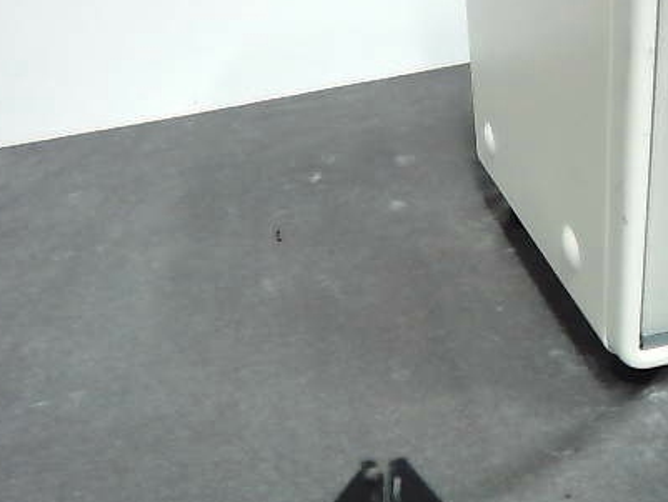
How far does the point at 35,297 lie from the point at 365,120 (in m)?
0.289

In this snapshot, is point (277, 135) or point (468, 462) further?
point (277, 135)

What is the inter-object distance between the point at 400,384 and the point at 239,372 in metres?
0.079

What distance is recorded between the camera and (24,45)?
0.668 m

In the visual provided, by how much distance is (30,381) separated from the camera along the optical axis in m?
0.377

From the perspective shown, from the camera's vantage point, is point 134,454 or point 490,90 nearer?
point 134,454

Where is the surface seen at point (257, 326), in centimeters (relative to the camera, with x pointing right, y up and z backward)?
(-3.9, -3.8, -38.6)

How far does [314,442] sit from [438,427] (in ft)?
0.166

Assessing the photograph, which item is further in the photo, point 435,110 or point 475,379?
point 435,110

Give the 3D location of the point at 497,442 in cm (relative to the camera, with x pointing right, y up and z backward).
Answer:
(6.2, -7.3, -28.2)

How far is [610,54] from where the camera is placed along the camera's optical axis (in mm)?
223

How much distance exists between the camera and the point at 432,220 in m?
0.451

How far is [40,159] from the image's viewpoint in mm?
670

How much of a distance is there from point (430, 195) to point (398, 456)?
229 mm

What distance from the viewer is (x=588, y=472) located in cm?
26.0

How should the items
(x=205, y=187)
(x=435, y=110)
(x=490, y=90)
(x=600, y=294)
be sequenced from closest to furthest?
(x=600, y=294), (x=490, y=90), (x=205, y=187), (x=435, y=110)

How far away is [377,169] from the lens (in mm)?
533

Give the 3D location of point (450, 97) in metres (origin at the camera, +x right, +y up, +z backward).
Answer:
(0.097, 0.126, -0.630)

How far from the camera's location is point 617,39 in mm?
219

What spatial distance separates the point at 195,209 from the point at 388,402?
25.8 cm

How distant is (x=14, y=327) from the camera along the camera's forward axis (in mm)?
427

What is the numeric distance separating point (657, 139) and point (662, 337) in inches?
3.06

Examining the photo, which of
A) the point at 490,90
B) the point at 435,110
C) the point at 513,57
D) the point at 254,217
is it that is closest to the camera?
the point at 513,57
